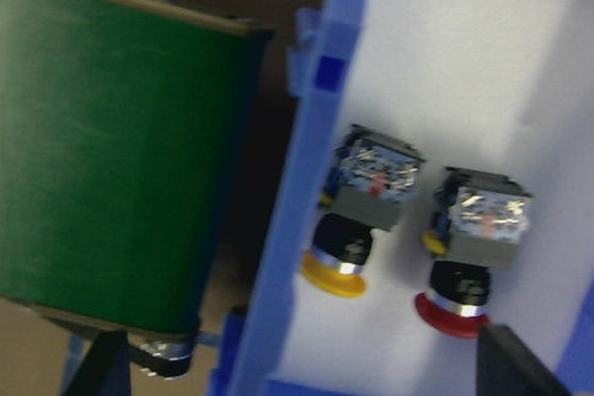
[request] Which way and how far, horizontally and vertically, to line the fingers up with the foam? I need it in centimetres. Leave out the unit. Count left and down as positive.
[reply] [-10.6, -8.0]
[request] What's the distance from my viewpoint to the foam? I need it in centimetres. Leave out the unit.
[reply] 27.6
